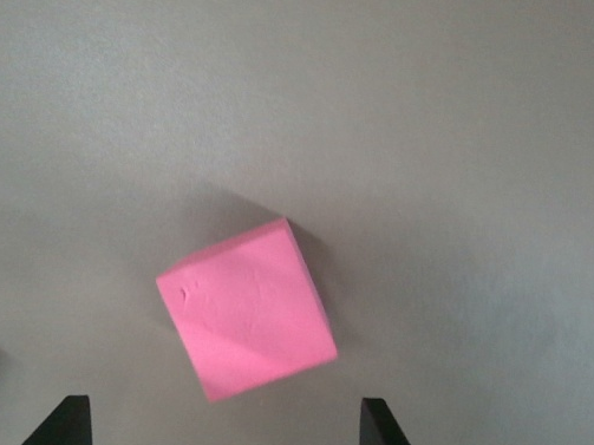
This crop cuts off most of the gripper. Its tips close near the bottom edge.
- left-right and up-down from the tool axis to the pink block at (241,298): 0.5 centimetres to the right / 4.0 centimetres up
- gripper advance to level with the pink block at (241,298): 3.3 centimetres
